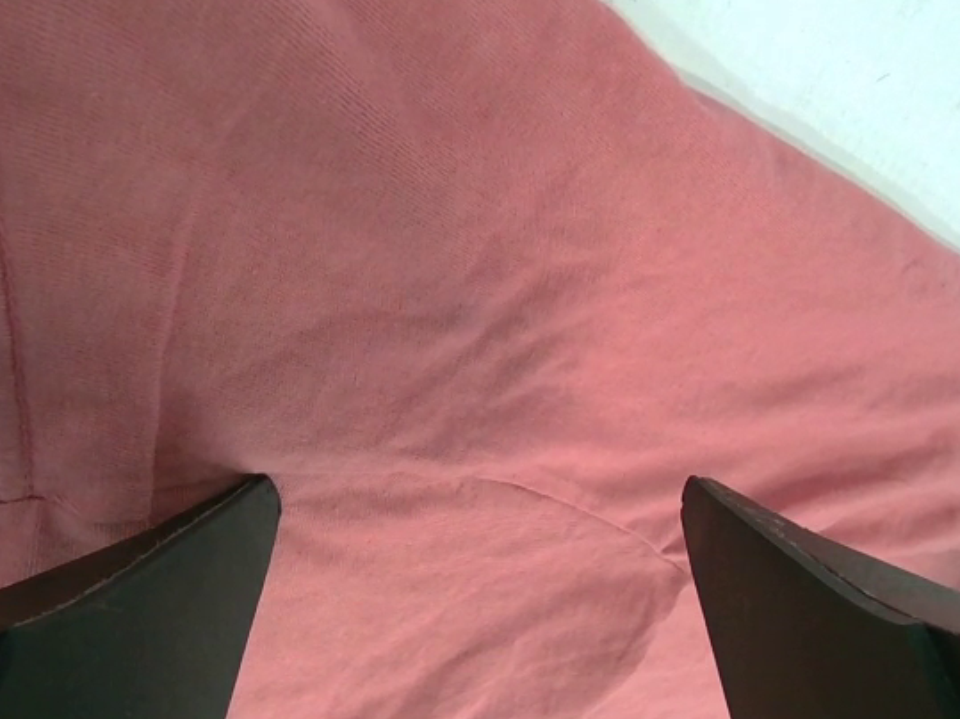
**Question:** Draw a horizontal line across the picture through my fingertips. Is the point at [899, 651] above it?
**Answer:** No.

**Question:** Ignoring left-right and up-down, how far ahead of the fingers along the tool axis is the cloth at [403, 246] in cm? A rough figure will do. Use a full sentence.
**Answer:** Counting only the direction the gripper points, the cloth at [403, 246] is ahead of the jaw tips by 3 cm.

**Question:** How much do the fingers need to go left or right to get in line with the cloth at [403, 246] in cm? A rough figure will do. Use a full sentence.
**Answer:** I need to move sideways to line up with the cloth at [403, 246], and the move is 1 cm left.

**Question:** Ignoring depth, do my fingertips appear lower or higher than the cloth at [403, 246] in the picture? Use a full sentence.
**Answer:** The fingertips are lower in the picture.

